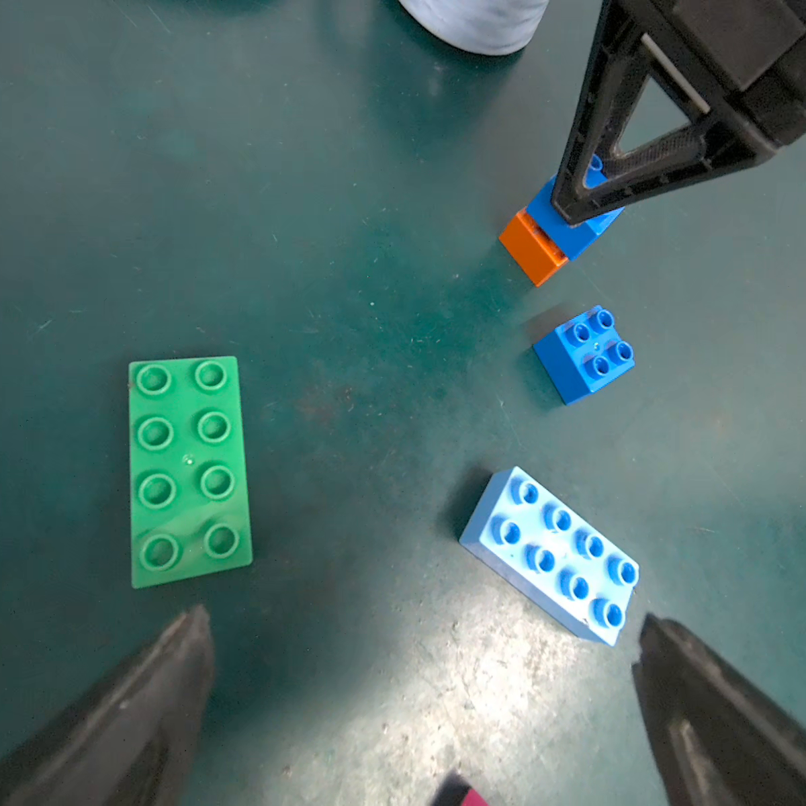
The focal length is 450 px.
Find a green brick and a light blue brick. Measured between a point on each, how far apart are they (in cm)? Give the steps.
Green brick: pixel (188, 470), depth ≈ 13.9 cm
Light blue brick: pixel (551, 552), depth ≈ 16.3 cm
Gap in the image plane ≈ 12.3 cm
Depth gap = 16.3 - 13.9 = 2.4 cm
Total distance = √(gap in the image plane² + depth gap²) = √(12.3² + 2.4²) = 12.5 cm
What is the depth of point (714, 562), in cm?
21.0
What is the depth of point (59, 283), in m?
0.15
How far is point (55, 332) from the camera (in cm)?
15.0
